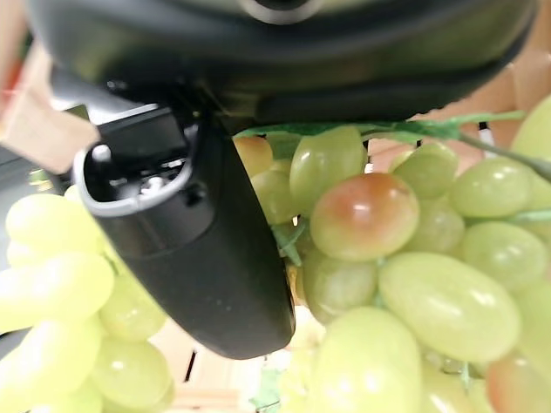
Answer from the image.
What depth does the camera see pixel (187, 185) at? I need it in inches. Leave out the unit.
2
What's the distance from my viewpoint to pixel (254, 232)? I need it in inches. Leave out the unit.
3
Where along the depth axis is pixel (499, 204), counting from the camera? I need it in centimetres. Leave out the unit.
7
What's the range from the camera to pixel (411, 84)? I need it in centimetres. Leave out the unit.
6
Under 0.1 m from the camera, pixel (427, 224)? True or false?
true
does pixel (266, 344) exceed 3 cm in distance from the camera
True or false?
true
